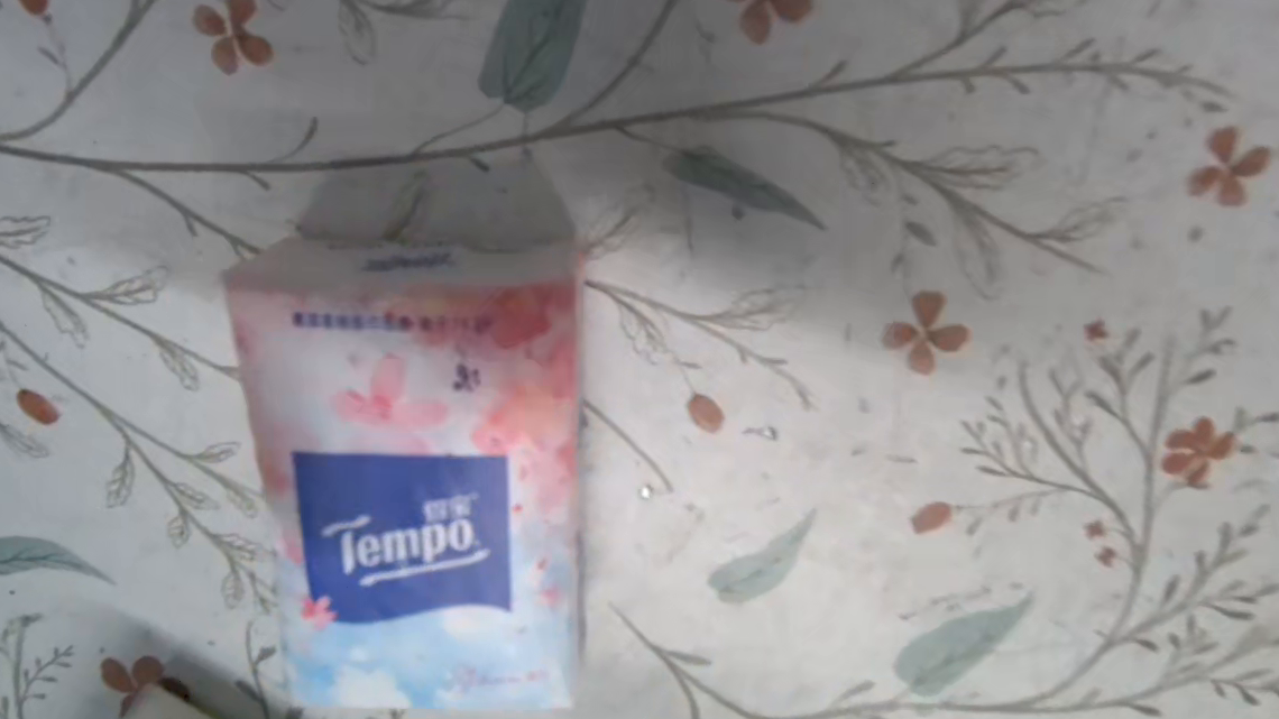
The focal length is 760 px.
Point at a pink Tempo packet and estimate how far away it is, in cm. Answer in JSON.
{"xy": [403, 352], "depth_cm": 10.8}
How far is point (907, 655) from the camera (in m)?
0.159
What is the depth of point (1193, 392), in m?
0.140
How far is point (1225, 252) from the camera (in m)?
0.131
